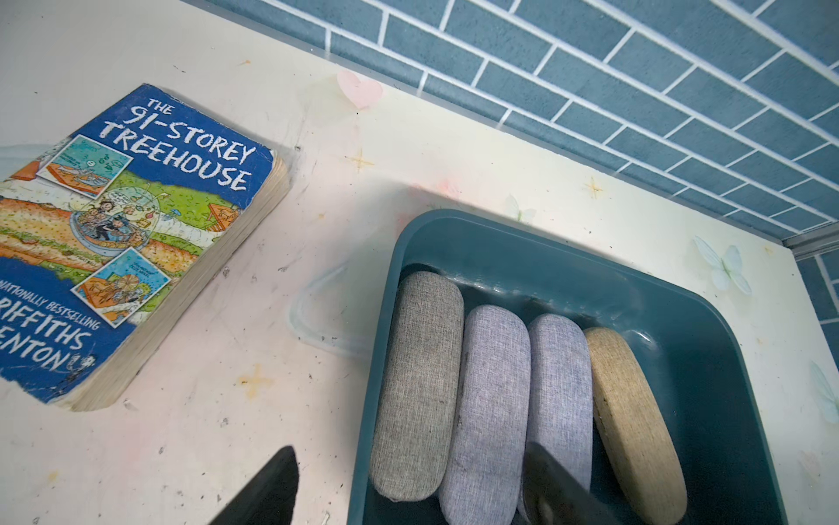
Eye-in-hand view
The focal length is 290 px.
Question: Does the paperback book seen at (127, 236) fall inside the left half of the frame?
Answer: Yes.

Question: Judging by the camera image, is 'the gripper is not to the left of the paperback book seen at (127, 236)' false or true?
Answer: True.

